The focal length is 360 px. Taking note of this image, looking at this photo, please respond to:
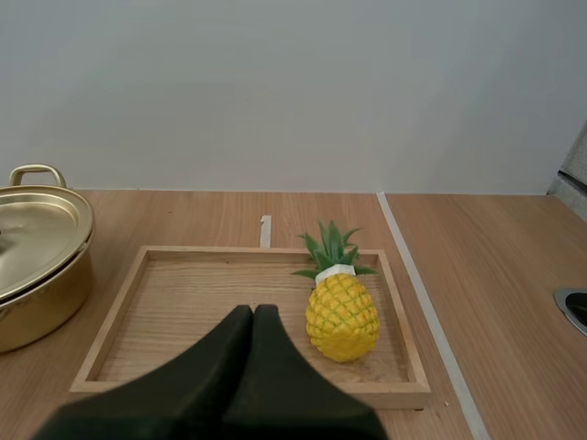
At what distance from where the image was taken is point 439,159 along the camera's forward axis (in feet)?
1.635

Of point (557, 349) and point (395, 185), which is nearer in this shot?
point (557, 349)

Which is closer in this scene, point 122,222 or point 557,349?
point 557,349

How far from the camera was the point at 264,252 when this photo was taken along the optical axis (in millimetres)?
380

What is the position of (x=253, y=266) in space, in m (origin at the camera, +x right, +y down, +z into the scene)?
(-0.045, 0.046, 0.382)

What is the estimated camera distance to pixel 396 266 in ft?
1.322

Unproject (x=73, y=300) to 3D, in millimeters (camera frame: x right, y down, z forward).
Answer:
(-203, 70, 322)

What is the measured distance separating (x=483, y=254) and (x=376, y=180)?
0.174 meters

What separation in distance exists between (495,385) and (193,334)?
25.8 cm

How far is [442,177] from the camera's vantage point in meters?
0.516

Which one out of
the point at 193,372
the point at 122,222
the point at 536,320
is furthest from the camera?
the point at 122,222

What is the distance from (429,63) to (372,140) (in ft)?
0.371

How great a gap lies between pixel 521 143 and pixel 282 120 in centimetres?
33.1

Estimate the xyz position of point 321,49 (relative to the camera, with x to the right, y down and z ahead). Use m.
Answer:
(0.030, -0.200, 0.407)

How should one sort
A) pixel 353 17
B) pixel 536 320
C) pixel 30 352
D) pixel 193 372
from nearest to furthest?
1. pixel 193 372
2. pixel 30 352
3. pixel 536 320
4. pixel 353 17

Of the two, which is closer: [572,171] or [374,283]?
[374,283]

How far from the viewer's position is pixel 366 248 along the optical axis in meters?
0.427

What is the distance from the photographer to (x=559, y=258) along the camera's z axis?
0.421m

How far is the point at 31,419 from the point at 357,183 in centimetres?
43.4

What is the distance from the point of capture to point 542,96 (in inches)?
17.51

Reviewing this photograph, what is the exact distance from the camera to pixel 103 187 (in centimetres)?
51.1

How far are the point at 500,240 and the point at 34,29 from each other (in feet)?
1.955

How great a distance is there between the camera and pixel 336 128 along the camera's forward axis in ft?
1.531
